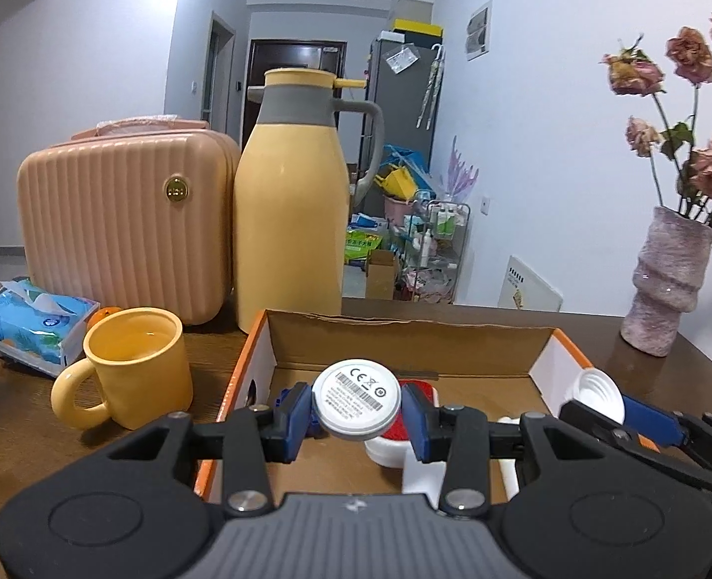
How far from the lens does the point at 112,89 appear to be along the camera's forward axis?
194.1 centimetres

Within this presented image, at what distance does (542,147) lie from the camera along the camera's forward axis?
1.225 m

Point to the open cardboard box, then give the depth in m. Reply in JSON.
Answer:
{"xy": [409, 339], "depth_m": 0.376}

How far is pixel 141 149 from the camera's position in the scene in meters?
0.326

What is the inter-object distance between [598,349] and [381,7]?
441.7 cm

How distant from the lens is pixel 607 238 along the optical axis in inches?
34.66

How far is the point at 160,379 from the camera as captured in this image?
0.267 metres

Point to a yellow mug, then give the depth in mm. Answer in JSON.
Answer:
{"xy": [133, 367], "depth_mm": 246}

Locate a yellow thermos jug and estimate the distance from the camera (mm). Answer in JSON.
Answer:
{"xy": [292, 202], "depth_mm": 375}

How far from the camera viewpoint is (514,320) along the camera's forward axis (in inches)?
21.33

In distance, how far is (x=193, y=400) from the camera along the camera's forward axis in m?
0.320

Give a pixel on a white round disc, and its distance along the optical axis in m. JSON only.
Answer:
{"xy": [357, 398], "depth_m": 0.143}

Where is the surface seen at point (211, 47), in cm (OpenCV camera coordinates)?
(-138.9, -233.6, 283.0)

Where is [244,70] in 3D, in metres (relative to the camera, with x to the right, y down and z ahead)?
(-1.331, -2.623, 3.764)

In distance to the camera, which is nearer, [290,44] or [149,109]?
[149,109]

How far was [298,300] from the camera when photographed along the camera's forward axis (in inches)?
16.54

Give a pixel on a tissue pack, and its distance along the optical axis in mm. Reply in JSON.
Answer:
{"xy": [38, 324], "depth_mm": 282}

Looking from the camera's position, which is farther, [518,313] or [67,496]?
[518,313]

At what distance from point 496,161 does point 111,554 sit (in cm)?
187.2

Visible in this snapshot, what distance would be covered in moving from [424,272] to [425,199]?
0.442 metres

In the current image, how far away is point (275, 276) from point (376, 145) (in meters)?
0.187

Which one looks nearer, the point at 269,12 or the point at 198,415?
the point at 198,415

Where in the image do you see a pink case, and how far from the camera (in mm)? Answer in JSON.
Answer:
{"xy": [125, 217], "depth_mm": 353}
